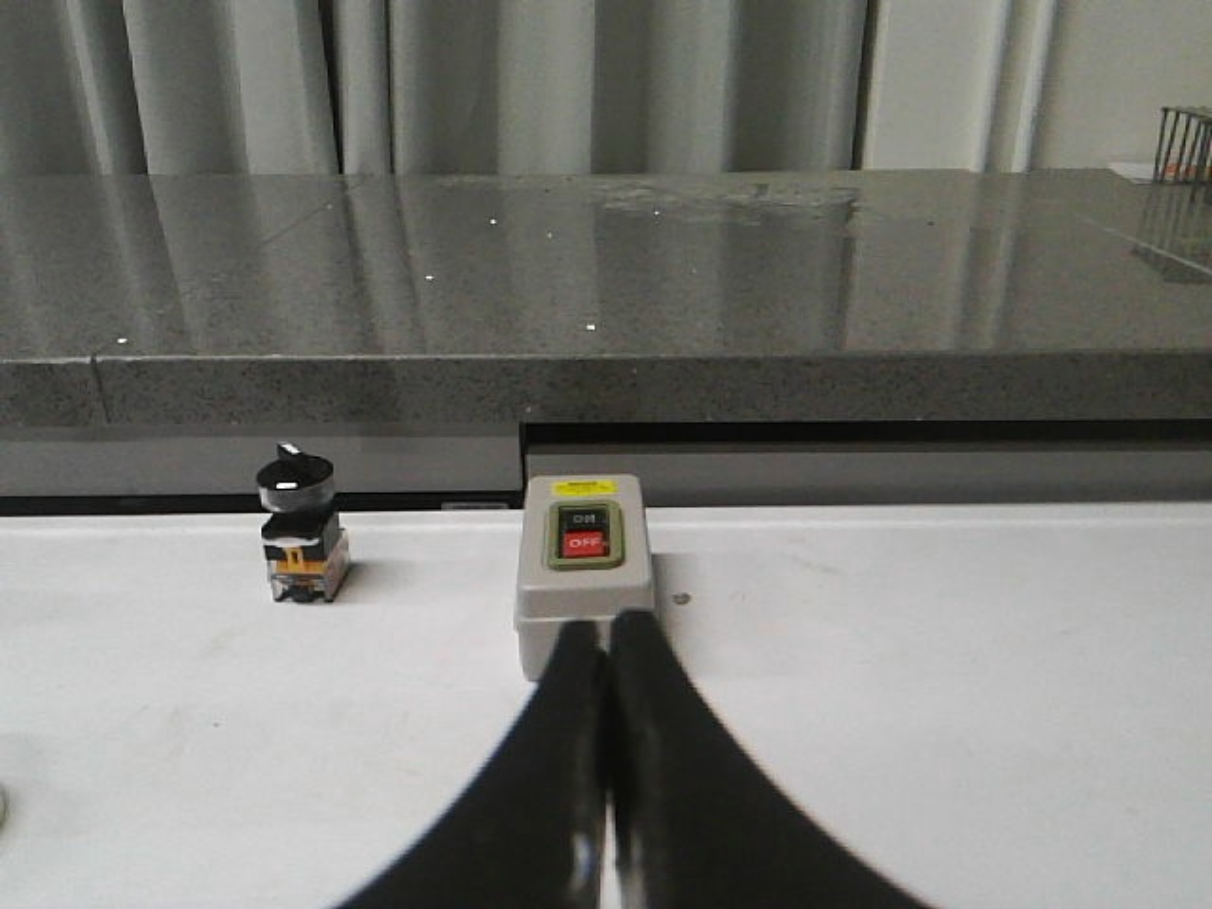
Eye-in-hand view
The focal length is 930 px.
1. Is the black-capped switch seen at x=300, y=525 more than 0.58 inches wide, edge to edge?
Yes
2. What depth does the camera see the grey switch box seen at x=584, y=570 at? Reply in plain English.
The distance from the camera to the grey switch box seen at x=584, y=570 is 15.8 inches.
3. Guess how far the black-capped switch seen at x=300, y=525 is from the lens. Reply in plain English.
In camera coordinates, the black-capped switch seen at x=300, y=525 has a depth of 17.6 inches.
4. Tell me the actual length of the black-capped switch seen at x=300, y=525. Reply in plain English.
A ruler laid along the black-capped switch seen at x=300, y=525 would read about 3.0 inches.
